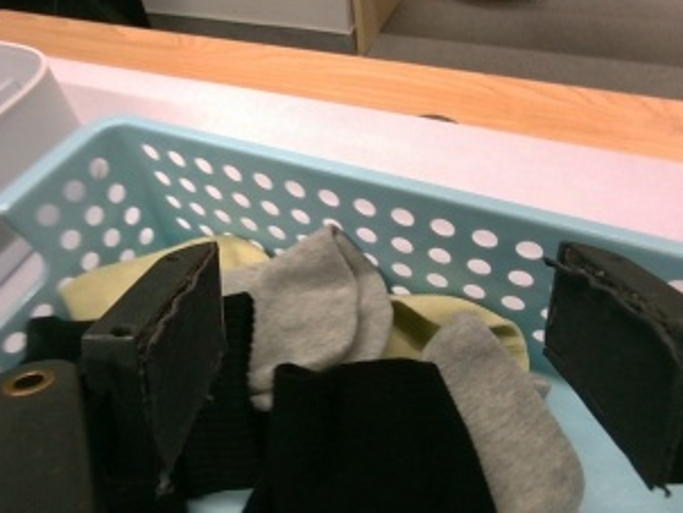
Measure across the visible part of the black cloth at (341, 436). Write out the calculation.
Actual size: about 5.9 cm
Edge pixels: (270, 436), (469, 436)
Size in the image = 469 - 270 = 199 px
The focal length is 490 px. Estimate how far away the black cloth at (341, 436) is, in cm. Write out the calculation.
Depth = focal length * actual size / size in the image = 490 * 5.9 / 199 = 14.5 cm
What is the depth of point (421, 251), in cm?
18.8
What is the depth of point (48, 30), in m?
0.510
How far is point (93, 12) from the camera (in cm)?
141.5
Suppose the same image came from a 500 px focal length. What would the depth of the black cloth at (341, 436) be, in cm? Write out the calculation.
Depth = focal length * actual size / size in the image = 500 * 5.9 / 199 = 14.8 cm
